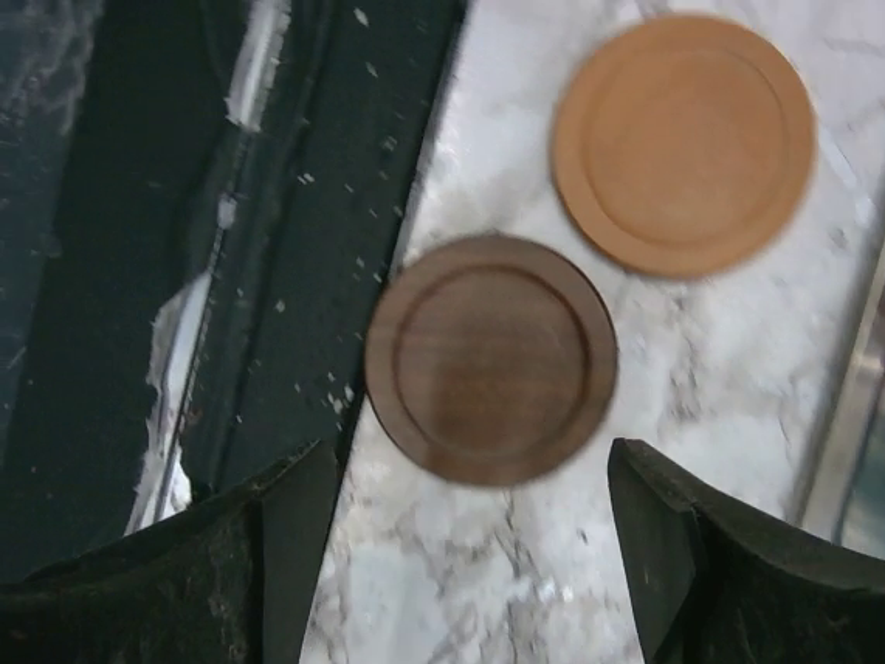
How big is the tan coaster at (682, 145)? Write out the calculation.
Real size ≈ 9.0 cm
Edges: (588, 241), (777, 51)
Size in the image = √((777 − 588)² + (241 − 51)²) = 268 px
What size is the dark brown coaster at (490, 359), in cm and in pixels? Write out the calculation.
Real size ≈ 8.9 cm
Edges: (366, 339), (615, 381)
Size in the image = √((615 − 366)² + (381 − 339)²) = 253 px
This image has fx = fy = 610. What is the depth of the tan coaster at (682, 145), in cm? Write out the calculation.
Distance from the camera = focal length × real size / size in the image = 610 × 9.0 / 268 = 20.5 cm
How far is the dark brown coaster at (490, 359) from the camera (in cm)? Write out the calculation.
Distance from the camera = focal length × real size / size in the image = 610 × 8.9 / 253 = 21.5 cm
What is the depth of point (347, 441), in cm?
22.6
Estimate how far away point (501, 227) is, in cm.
21.9
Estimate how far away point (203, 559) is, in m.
0.081
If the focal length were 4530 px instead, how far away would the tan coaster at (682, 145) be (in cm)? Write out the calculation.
Distance from the camera = focal length × real size / size in the image = 4530 × 9.0 / 268 = 152.1 cm
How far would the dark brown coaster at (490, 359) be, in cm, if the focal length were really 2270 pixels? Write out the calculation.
Distance from the camera = focal length × real size / size in the image = 2270 × 8.9 / 253 = 79.9 cm
